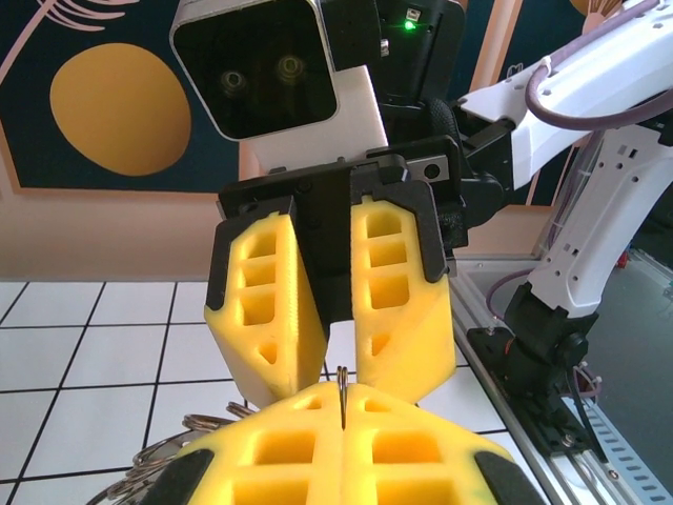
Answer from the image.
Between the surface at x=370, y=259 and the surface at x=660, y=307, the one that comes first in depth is the surface at x=370, y=259.
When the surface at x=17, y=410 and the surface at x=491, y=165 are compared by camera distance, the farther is the surface at x=17, y=410.
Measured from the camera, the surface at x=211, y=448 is 65 millimeters away.
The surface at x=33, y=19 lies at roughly 495 millimeters from the camera.
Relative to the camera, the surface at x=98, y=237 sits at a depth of 656 millimeters.
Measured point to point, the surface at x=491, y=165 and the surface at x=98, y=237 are 620 millimeters apart.
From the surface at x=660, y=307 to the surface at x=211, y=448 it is 931 millimeters.
